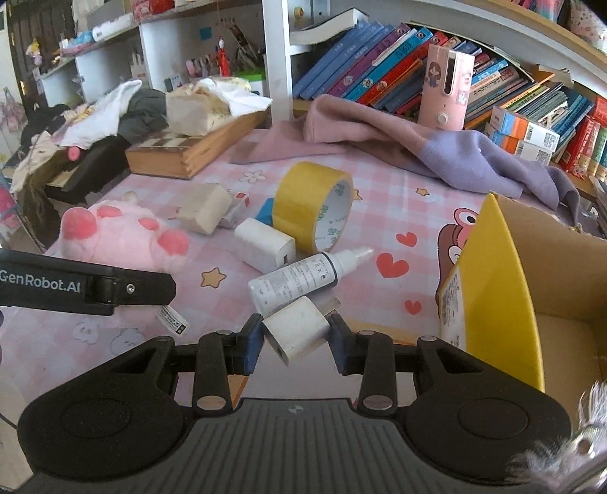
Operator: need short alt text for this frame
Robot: A black robot gripper holds a small white block over a cluttered table with a pink checked cover.
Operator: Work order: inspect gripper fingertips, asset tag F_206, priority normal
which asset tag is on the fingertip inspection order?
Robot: F_206
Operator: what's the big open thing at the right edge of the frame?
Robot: It's an open box with a yellow side and a brown interior.
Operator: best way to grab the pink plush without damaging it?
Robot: Gentle grip around its soft body
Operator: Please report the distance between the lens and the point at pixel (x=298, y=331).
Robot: 124 millimeters.
